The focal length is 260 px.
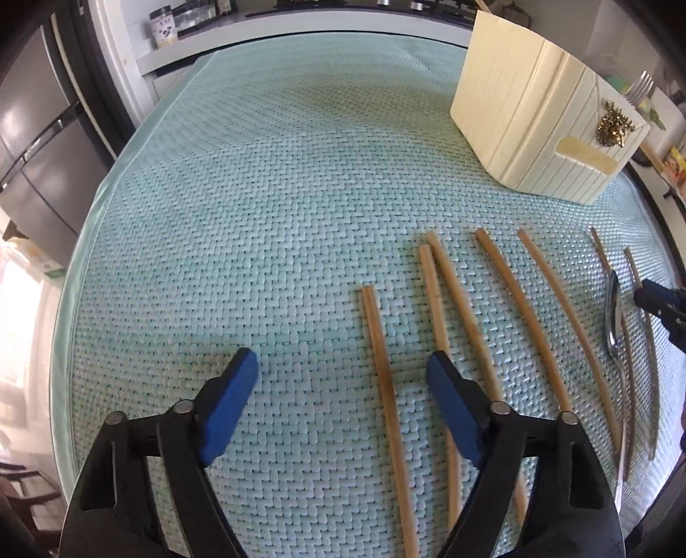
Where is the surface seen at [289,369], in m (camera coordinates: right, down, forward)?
(-0.023, 0.038, 0.114)

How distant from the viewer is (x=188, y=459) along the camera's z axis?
1.94 inches

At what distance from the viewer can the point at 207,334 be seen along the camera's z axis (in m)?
0.12

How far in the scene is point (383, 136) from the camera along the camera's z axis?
0.18 metres

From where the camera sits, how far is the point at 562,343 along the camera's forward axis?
0.12 meters

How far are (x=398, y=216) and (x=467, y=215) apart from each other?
47mm

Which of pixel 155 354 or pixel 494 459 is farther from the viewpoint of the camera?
pixel 155 354

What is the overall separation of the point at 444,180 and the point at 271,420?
0.18 m

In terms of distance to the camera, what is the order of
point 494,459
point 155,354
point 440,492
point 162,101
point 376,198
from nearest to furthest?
point 494,459
point 440,492
point 155,354
point 376,198
point 162,101

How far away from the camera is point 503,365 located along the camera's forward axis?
113 millimetres

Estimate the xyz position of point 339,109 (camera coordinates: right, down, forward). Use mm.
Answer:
(-1, -156, 200)

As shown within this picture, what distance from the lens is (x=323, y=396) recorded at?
109 millimetres

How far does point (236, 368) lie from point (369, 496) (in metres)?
0.08

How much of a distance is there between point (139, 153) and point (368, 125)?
0.23m

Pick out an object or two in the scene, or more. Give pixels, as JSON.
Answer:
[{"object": "spoon", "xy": [614, 318]}, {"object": "holder", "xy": [545, 125]}]

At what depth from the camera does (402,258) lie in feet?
0.45

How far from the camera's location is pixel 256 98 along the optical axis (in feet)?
0.70

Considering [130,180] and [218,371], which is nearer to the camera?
[218,371]
